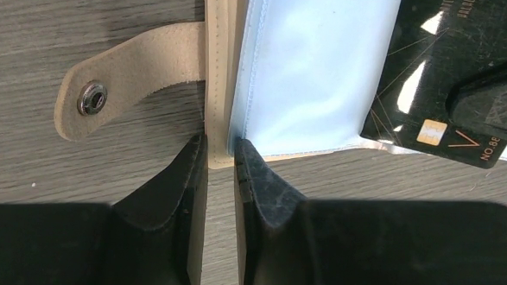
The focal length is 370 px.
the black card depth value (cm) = 12
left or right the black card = right
